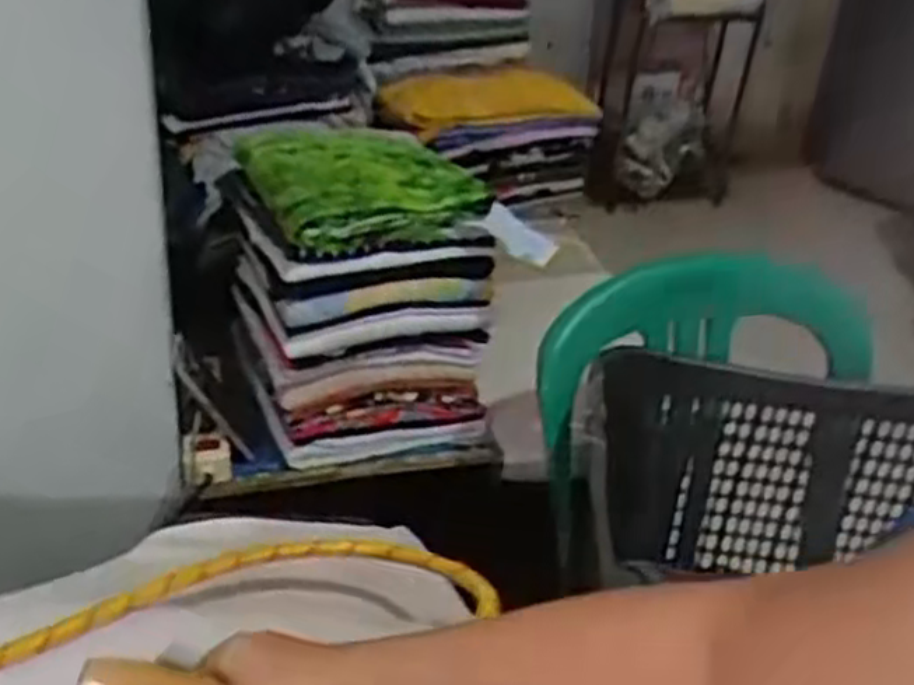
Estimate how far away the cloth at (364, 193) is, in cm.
120.1
